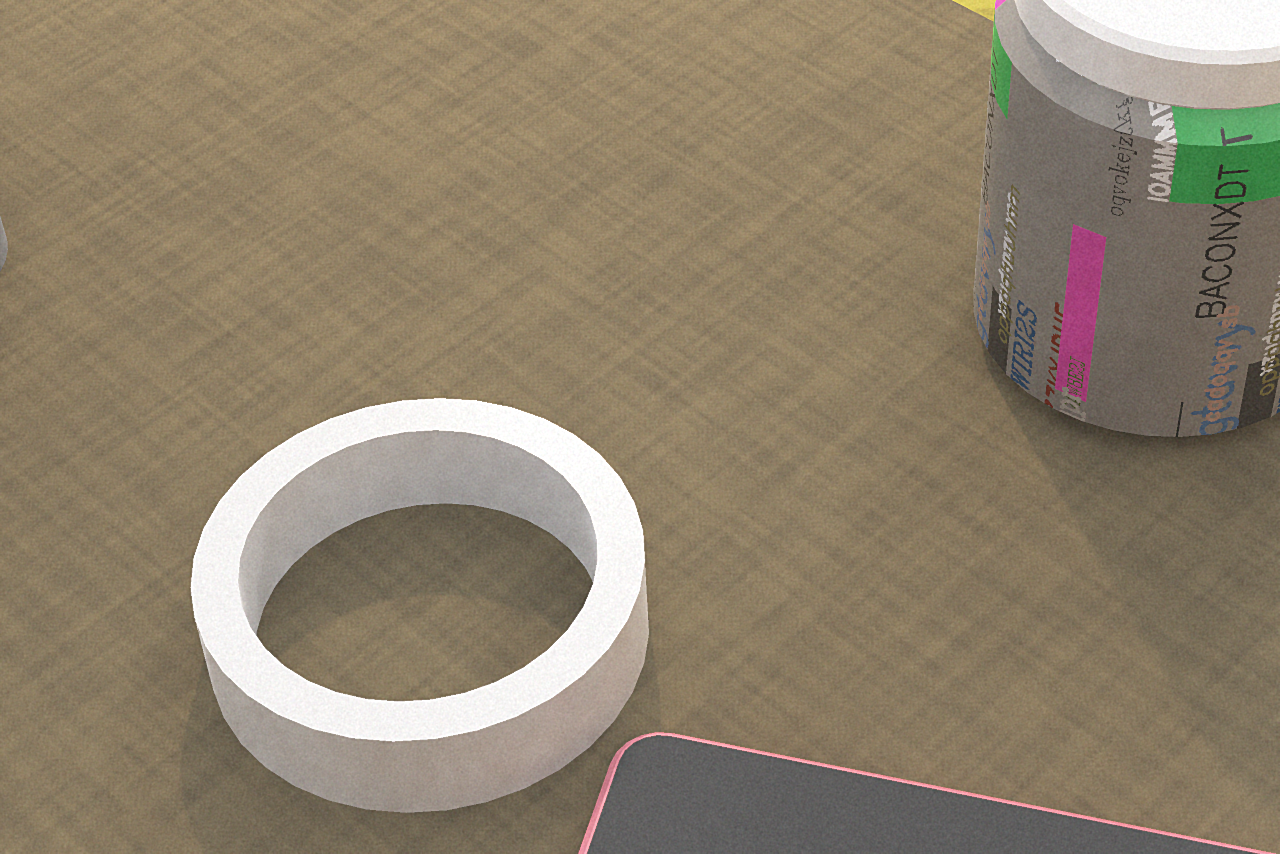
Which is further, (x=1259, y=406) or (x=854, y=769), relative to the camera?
(x=1259, y=406)

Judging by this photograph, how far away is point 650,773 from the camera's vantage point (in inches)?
20.06

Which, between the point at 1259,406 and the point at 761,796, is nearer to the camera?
the point at 761,796

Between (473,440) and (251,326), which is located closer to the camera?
(473,440)

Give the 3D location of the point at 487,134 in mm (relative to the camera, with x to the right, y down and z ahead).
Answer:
(-40, -78, 668)

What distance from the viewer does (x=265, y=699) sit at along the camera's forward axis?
1.662 feet

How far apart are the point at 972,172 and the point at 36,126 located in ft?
0.82

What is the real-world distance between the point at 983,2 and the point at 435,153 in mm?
1263

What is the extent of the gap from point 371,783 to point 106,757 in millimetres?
61

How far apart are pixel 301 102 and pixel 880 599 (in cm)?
23.1

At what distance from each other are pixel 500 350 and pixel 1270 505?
0.18 metres

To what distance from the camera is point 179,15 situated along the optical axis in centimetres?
71.0

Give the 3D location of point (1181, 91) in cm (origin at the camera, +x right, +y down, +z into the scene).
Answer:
(10.9, -6.8, 50.8)

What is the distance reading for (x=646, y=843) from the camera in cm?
49.8

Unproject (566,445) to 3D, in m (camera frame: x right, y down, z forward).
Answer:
(-0.016, 0.004, 0.553)

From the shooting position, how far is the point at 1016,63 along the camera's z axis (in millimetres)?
532

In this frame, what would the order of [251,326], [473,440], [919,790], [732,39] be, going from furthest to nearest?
1. [732,39]
2. [251,326]
3. [473,440]
4. [919,790]

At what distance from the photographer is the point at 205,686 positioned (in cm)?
54.0

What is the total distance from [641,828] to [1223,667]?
13.1cm

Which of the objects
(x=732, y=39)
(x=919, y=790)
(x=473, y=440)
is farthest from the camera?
(x=732, y=39)

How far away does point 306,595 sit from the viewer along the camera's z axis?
1.829 ft

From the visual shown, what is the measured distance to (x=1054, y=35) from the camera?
51.9cm

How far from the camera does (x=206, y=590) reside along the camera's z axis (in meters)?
0.53
